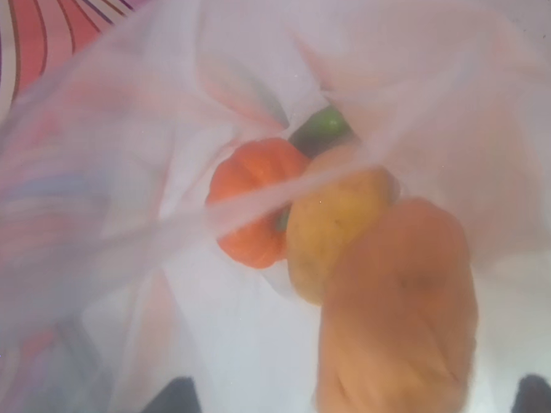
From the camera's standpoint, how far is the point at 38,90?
535mm

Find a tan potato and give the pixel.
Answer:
[336, 224]

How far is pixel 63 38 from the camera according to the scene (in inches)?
20.90

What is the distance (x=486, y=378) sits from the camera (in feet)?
0.694

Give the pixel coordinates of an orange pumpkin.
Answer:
(250, 206)

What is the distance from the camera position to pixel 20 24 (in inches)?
19.89
